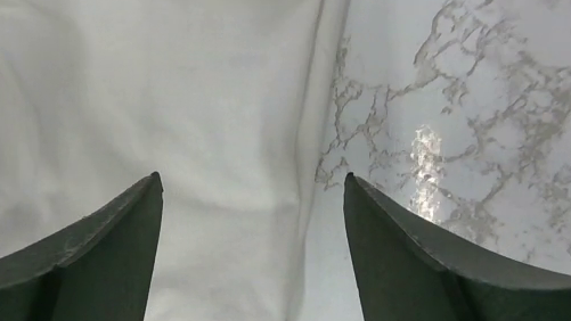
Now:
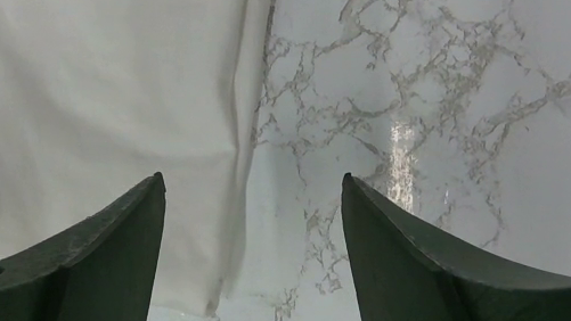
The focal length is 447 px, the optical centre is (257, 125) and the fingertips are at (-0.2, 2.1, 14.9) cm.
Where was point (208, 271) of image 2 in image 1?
out of view
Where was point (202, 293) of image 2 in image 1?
out of view
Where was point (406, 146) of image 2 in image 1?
[482, 192]
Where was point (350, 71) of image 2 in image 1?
[425, 115]
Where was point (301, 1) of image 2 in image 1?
[374, 44]
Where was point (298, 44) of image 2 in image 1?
[370, 87]
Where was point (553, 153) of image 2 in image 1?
out of view
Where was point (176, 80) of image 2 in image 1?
[240, 127]
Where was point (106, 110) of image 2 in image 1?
[168, 160]
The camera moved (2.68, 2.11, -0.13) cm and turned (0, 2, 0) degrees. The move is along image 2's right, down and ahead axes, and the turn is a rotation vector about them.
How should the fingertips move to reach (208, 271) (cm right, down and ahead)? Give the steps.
Match in image 1: out of view, so can't triangulate
Depth by eye: about 22.9 cm
Right of the camera = (x - centre x) * depth / focal length = (208 - 257) * 22.9 / 447 = -2.5 cm
Down from the camera = (y - centre y) * depth / focal length = (271 - 125) * 22.9 / 447 = 7.5 cm
Offset = (right, down, depth) - fingertips = (-2.5, 7.5, 22.9) - (-0.2, 2.1, 14.9) = (-2.3, 5.4, 8.0) cm
Between the fingers? no
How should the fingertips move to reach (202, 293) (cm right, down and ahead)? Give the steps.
Match in image 1: out of view, so can't triangulate
Depth by eye: about 23.0 cm
Right of the camera = (x - centre x) * depth / focal length = (202 - 257) * 23.0 / 447 = -2.8 cm
Down from the camera = (y - centre y) * depth / focal length = (293 - 125) * 23.0 / 447 = 8.6 cm
Offset = (right, down, depth) - fingertips = (-2.8, 8.6, 23.0) - (-0.2, 2.1, 14.9) = (-2.6, 6.5, 8.1) cm
Between the fingers? no
